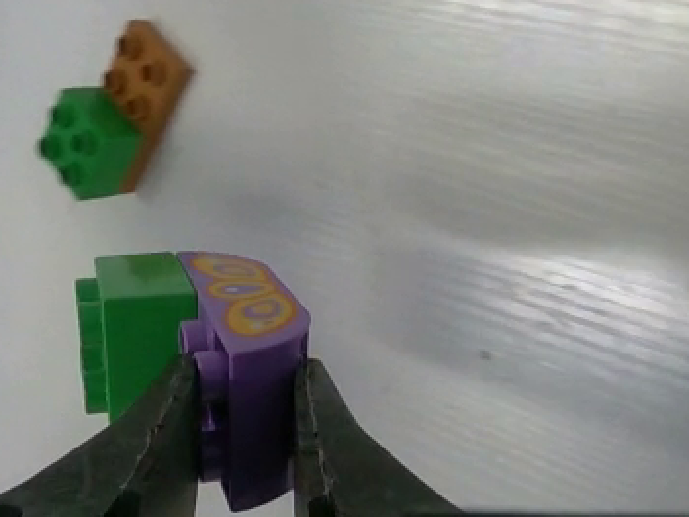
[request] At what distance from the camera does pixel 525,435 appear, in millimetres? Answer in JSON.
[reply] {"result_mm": 231}
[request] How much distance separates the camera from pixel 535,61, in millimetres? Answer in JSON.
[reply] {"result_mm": 209}
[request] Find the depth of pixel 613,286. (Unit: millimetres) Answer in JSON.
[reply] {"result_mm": 208}
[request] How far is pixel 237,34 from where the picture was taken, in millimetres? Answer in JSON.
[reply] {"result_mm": 266}
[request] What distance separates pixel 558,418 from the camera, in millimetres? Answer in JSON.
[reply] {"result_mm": 224}
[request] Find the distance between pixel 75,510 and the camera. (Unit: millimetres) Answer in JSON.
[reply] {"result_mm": 73}
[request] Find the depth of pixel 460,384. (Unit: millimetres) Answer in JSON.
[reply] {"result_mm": 240}
